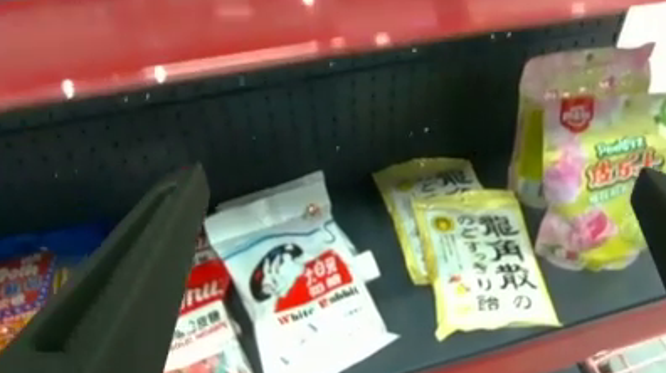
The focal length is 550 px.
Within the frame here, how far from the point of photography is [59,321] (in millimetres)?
87

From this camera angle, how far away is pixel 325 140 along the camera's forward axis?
2.246 feet

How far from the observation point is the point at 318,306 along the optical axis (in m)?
0.557

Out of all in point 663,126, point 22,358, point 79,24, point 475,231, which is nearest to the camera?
point 22,358

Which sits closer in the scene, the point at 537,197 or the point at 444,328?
the point at 444,328

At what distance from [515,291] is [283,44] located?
426mm

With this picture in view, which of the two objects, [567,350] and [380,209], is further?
[380,209]

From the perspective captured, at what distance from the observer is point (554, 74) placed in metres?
0.576

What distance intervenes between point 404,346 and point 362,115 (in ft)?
0.920

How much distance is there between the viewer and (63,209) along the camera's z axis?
65.4 centimetres

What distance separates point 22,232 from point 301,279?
0.334 metres

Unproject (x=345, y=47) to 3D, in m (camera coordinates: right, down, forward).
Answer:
(0.006, -0.062, 0.251)

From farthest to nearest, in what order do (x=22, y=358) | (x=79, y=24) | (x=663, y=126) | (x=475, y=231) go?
(x=475, y=231)
(x=663, y=126)
(x=79, y=24)
(x=22, y=358)

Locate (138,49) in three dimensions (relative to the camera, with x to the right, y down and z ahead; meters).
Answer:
(-0.080, -0.057, 0.240)

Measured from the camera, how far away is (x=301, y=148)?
68.3cm

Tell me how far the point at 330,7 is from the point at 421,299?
1.343ft

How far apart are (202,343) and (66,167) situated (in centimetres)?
25.0

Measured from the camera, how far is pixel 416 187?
27.27 inches

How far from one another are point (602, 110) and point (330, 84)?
0.294 meters

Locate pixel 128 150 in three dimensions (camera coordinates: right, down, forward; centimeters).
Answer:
(-22.2, -3.8, 62.9)

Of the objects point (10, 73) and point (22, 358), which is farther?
point (10, 73)

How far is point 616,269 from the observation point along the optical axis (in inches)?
23.83

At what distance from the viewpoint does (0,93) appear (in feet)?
0.776
